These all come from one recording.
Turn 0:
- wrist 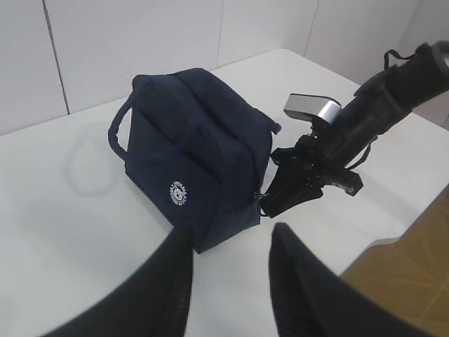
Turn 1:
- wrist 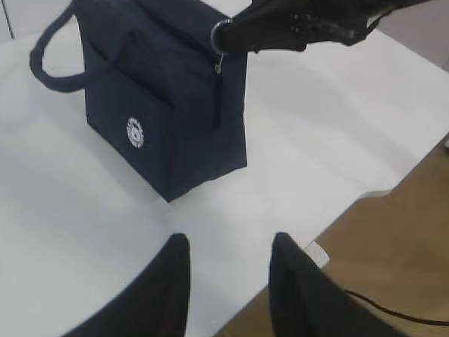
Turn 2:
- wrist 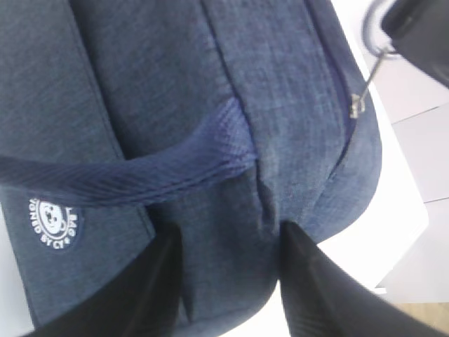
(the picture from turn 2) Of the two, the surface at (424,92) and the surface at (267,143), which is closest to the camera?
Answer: the surface at (267,143)
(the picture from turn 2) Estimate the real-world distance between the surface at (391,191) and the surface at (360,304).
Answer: about 0.582 m
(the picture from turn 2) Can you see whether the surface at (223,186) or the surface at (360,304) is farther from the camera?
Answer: the surface at (223,186)
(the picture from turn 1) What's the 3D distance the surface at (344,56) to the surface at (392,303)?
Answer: about 0.899 m
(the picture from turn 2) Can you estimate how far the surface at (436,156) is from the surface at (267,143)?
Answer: about 1.759 m
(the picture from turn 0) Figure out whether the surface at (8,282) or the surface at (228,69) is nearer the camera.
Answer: the surface at (8,282)
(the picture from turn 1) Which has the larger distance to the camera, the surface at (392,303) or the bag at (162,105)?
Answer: the surface at (392,303)
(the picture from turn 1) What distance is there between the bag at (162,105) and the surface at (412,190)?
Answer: about 1.543 m
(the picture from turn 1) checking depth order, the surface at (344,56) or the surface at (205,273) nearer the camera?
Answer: the surface at (205,273)
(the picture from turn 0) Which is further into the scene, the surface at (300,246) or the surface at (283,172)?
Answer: the surface at (283,172)
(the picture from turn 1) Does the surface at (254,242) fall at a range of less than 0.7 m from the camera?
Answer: yes
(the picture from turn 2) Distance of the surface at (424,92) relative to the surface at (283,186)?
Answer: about 1.726 m
